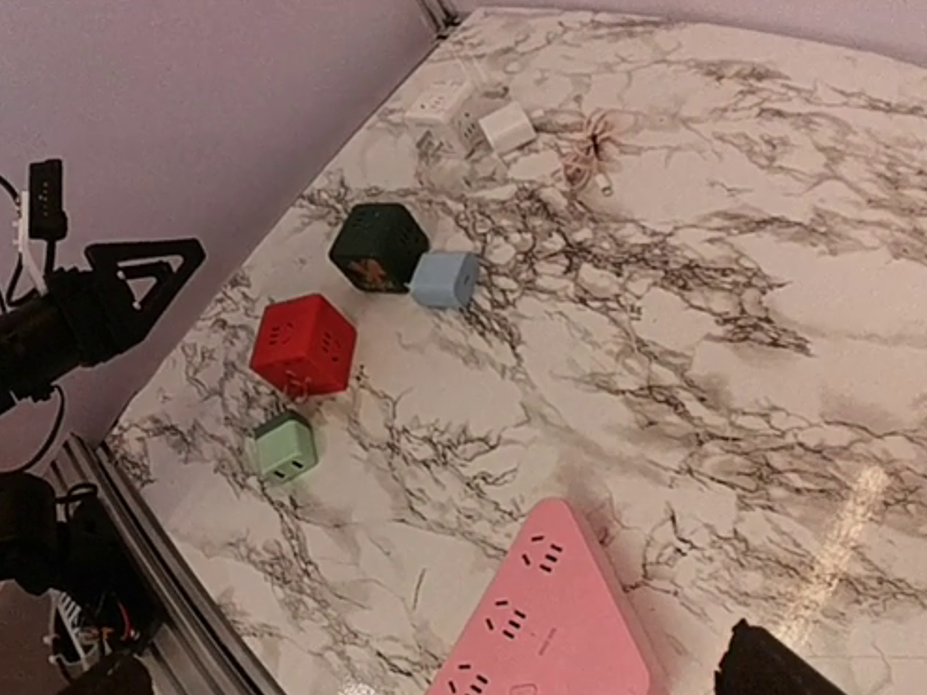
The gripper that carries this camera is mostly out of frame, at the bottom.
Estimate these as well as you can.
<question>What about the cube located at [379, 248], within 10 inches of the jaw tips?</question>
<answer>nope</answer>
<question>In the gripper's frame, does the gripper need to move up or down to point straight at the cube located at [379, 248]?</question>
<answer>down</answer>
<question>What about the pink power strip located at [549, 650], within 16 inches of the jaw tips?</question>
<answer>yep</answer>
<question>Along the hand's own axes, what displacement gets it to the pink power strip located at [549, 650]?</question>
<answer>right 2.7 inches, then down 7.1 inches, then forward 6.0 inches</answer>
